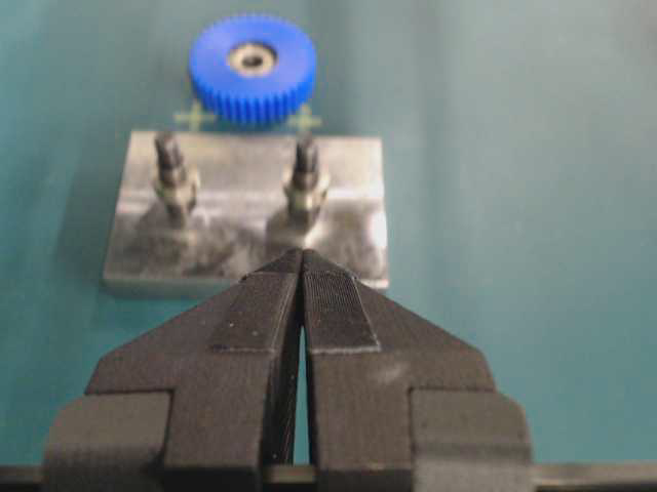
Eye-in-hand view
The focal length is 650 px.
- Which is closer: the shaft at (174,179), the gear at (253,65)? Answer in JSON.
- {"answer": "shaft"}
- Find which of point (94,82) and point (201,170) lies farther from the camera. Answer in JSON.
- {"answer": "point (94,82)"}
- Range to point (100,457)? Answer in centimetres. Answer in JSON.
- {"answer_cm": 9.4}
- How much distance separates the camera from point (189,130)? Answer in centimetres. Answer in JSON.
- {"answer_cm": 42.2}
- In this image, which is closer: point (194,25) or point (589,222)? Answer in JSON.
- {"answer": "point (589,222)"}
